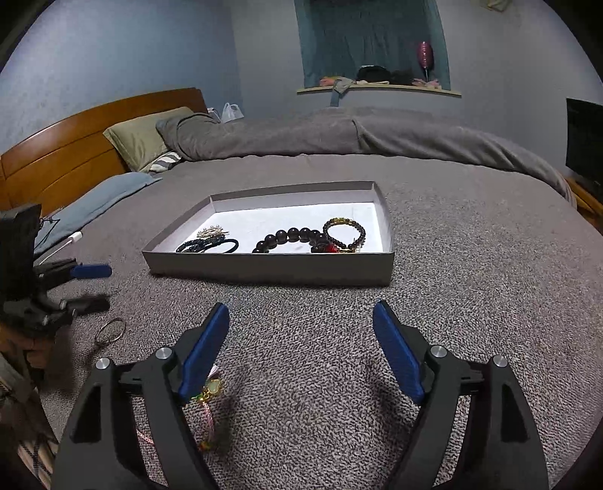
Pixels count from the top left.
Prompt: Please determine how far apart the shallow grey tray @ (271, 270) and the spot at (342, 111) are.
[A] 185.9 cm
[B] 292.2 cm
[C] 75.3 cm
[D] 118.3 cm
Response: D

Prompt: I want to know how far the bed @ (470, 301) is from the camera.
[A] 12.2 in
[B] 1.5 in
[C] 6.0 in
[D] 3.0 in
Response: C

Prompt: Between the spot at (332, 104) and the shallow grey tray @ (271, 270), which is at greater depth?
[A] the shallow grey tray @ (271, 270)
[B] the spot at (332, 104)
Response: B

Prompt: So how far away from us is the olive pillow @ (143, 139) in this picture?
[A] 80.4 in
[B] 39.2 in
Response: B

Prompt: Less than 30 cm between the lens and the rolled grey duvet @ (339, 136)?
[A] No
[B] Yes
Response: A

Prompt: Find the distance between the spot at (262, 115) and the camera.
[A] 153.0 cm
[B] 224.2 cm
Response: B

